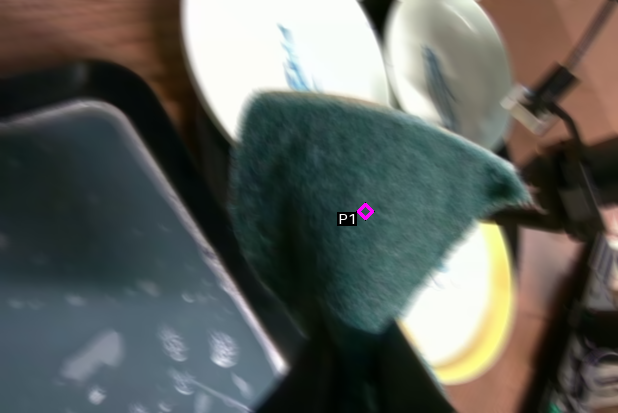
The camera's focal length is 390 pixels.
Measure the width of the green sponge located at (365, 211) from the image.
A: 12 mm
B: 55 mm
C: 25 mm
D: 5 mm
B
